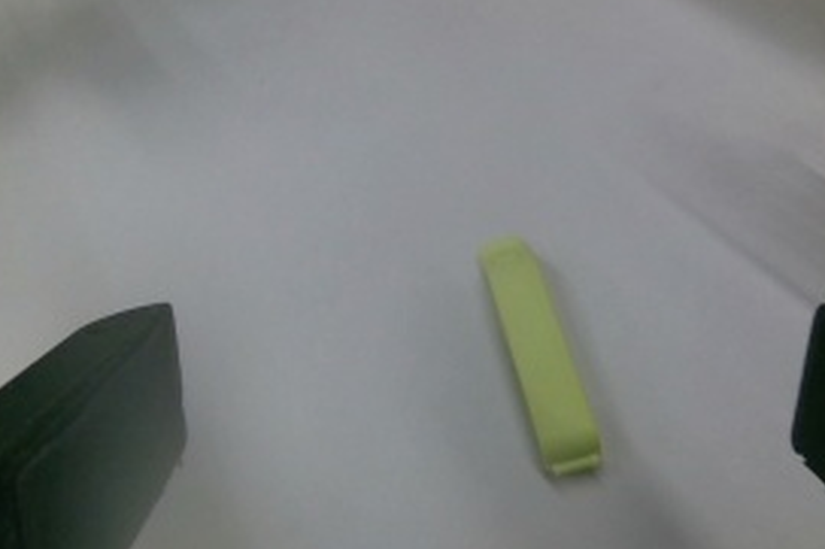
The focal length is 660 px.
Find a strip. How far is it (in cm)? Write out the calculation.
Location: (538, 356)
Edge pixels: (509, 366), (570, 348)
Span in pixels = √((570 − 509)² + (366 − 348)²) = 64 px
Actual span ≈ 1.5 cm
Depth = focal length × actual span ÷ span in pixels = 660 × 1.5 ÷ 64 = 15.5 cm
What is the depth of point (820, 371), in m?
0.087
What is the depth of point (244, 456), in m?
0.165
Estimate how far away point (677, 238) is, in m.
0.177
